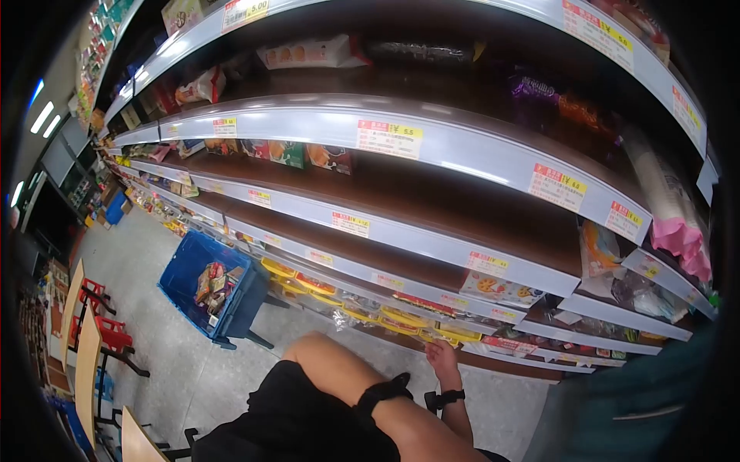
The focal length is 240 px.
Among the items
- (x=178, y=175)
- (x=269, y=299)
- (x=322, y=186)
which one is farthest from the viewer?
(x=269, y=299)

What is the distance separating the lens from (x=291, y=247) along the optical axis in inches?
23.46

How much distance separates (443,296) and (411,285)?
2.96 inches

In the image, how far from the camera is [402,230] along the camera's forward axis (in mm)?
346

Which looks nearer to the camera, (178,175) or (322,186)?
(322,186)

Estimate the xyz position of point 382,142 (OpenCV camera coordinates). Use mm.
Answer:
(14, -90, 213)

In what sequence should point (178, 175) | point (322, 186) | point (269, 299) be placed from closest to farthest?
point (322, 186)
point (178, 175)
point (269, 299)

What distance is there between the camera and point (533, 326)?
454 millimetres

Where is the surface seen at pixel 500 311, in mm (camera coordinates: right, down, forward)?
(299, 168, 452)

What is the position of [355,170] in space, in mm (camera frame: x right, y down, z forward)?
(-22, -119, 414)

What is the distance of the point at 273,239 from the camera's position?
61.1 cm

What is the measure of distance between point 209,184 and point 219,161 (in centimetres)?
9.3

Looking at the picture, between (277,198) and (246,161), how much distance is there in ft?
0.626

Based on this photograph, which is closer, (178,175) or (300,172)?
(300,172)

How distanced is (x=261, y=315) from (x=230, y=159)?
1.398 m

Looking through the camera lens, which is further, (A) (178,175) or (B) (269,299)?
(B) (269,299)

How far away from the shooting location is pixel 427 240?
33.8cm

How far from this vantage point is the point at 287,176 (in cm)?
47.7

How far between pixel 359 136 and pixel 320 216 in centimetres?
19.4

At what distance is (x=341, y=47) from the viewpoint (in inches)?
9.98

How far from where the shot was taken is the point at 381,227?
14.04 inches

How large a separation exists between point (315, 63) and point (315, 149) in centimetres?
15.8

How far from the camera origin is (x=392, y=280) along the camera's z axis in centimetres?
51.9
